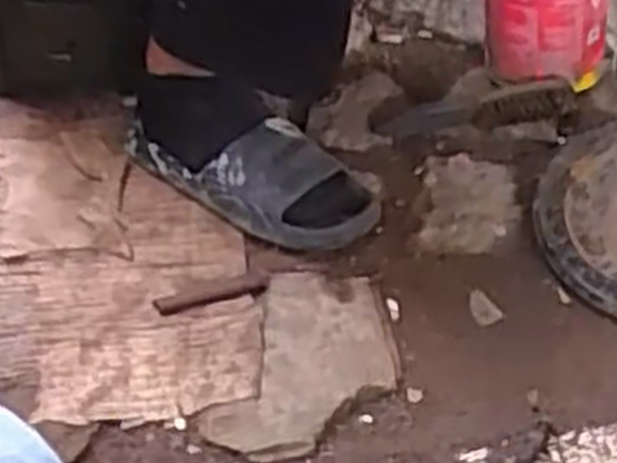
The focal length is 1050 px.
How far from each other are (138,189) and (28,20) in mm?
190

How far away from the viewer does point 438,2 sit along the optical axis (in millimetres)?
1454

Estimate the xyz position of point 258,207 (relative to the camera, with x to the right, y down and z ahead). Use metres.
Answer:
(-0.046, -0.023, 1.084)

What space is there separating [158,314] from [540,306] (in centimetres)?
36.8

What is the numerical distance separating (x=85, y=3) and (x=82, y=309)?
11.19 inches

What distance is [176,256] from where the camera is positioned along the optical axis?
1.08 metres

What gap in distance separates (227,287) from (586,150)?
42.4cm

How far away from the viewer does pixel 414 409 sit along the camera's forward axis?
0.96m

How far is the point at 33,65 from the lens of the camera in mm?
1222

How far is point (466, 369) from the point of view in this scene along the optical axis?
1.00 metres

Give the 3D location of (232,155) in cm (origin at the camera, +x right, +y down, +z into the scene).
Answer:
(-7.1, -7.4, 108.9)

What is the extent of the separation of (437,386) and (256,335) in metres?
0.17

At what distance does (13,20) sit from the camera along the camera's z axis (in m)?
1.15

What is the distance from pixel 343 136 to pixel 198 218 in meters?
0.20

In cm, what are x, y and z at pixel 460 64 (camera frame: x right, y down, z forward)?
(19.5, -21.4, 135.6)

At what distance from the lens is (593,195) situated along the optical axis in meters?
1.11

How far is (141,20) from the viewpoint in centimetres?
106.4

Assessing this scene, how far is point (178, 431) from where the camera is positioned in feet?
3.08
